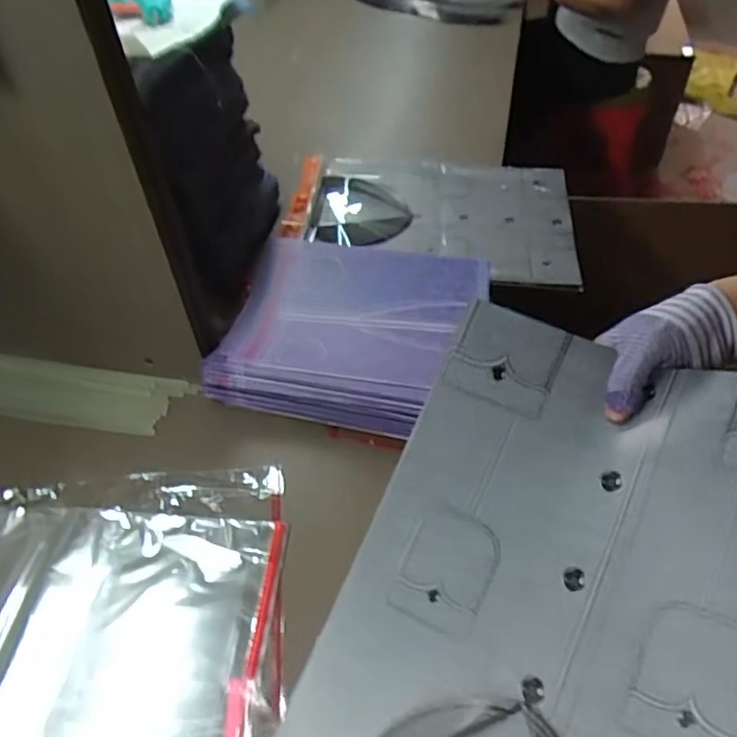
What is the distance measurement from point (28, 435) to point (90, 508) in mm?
157

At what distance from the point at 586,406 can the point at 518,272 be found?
1.484 ft

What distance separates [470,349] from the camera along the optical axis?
444 millimetres

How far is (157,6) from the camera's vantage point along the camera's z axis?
766 mm

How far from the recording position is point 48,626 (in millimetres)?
547

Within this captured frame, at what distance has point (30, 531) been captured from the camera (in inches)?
23.91

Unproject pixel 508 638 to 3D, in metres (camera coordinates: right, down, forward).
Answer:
(0.088, 0.169, 0.374)

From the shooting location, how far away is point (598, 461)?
1.326 ft

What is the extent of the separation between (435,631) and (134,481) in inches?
14.94

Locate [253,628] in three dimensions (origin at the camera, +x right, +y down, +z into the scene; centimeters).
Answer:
(-10.2, 23.1, 54.0)

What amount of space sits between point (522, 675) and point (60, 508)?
0.480m

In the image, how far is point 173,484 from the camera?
0.635 m

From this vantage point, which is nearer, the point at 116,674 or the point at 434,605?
the point at 434,605

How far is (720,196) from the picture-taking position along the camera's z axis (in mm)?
2302

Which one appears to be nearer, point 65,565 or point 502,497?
point 502,497

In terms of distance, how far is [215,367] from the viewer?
0.669 meters

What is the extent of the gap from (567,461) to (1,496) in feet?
1.855

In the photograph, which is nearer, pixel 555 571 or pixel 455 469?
pixel 555 571

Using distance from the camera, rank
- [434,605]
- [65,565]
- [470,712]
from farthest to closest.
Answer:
[65,565], [434,605], [470,712]

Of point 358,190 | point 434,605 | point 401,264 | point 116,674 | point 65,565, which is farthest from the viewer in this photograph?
point 358,190

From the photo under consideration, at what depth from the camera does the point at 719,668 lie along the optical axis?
311mm

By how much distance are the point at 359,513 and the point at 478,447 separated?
275mm

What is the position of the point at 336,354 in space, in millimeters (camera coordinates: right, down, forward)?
(-36, -16, 692)
